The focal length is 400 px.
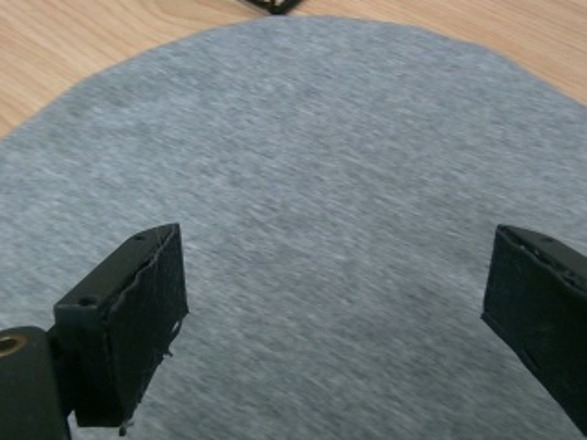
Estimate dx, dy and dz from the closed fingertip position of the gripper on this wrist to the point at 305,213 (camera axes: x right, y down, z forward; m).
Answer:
(-0.007, -0.009, 0.021)

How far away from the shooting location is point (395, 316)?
11.8cm

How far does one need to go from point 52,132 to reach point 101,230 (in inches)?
1.87

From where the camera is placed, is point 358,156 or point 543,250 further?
point 358,156

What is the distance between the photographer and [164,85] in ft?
0.515

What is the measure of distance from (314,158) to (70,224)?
86mm

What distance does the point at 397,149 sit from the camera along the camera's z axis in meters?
0.142

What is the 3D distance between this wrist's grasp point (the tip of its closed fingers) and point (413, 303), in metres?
0.032

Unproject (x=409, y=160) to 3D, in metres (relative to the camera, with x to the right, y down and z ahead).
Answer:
(0.041, -0.021, 0.140)

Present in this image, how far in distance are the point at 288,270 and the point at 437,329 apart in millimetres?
47

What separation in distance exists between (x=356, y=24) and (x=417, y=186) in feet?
0.265

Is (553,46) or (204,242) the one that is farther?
(553,46)

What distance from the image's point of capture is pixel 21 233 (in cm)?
13.3

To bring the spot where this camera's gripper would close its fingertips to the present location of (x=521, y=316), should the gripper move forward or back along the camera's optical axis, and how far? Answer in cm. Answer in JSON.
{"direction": "back", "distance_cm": 3.0}

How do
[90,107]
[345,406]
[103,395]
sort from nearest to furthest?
[103,395] < [345,406] < [90,107]

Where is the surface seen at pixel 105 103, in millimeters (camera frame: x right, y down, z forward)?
(-72, -45, 154)

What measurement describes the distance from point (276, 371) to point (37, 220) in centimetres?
9.4

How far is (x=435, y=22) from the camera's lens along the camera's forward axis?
177 millimetres

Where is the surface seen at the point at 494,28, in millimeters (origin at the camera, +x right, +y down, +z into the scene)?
(89, -85, 174)

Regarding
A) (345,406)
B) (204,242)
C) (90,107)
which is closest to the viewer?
(345,406)

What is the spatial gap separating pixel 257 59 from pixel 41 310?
11.9 centimetres

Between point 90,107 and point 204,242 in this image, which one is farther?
point 90,107

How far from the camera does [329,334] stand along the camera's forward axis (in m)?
0.116

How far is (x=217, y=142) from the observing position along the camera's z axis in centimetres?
14.6

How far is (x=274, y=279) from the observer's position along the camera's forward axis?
12.4 centimetres

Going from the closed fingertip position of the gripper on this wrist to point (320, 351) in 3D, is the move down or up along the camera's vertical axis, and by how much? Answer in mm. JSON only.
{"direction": "down", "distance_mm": 31}

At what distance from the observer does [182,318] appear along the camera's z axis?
11.7 centimetres
